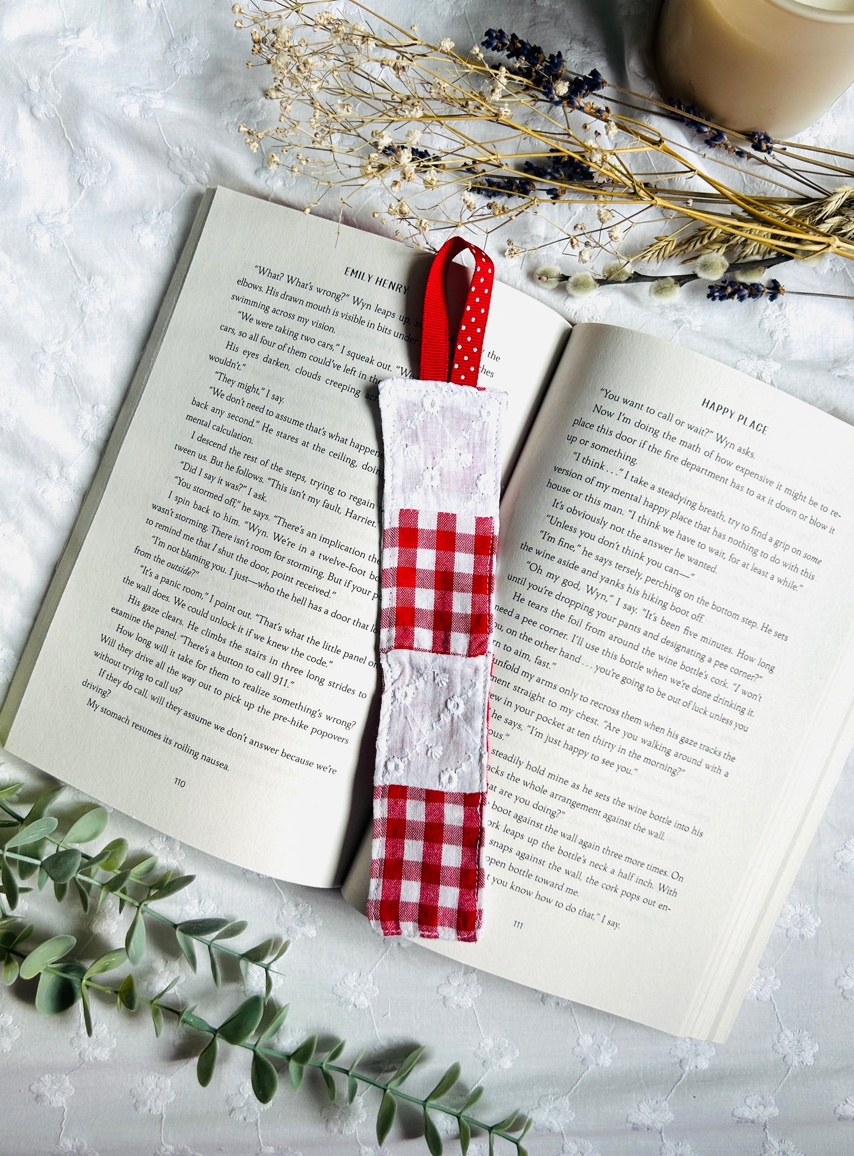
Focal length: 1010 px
how wide the red gingham patch at pixel column 427, row 863 is? Use cm.
3.7

How long is the dried lavender sprig at pixel column 746, row 290 at its longest point? Use cm.
2.8

How wide is the red ribbon loop where the fingers would close on it? Use cm.
2.1

how long is the red ribbon loop actually, not in the image
Use cm.
4.7

